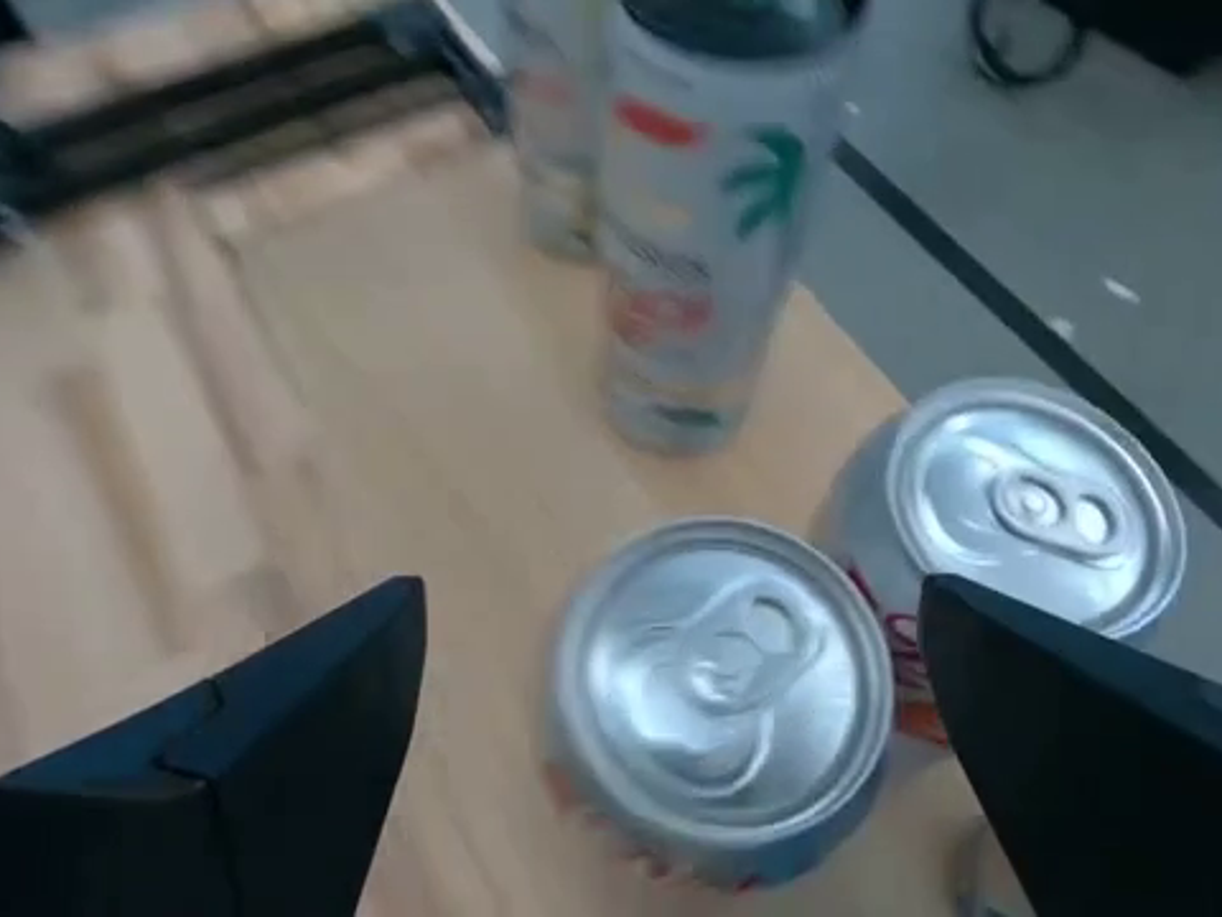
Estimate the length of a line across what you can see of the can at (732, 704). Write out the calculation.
Physical span ~ 5.7 cm
Edges: (554, 669), (886, 735)
Apparent span = sqrt((886 - 554)**2 + (735 - 669)**2) = 338 px
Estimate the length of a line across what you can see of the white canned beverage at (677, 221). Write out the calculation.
Physical span ~ 5.2 cm
Edges: (602, 218), (803, 228)
Apparent span = sqrt((803 - 602)**2 + (228 - 218)**2) = 201 px
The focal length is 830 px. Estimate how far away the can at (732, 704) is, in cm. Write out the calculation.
Distance = focal length * physical span / apparent span = 830 * 5.7 / 338 = 14.0 cm
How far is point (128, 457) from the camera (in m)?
0.460
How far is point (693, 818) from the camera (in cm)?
13.3
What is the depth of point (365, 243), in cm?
34.5
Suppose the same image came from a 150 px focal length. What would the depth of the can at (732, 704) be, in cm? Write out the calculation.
Distance = focal length * physical span / apparent span = 150 * 5.7 / 338 = 2.5 cm
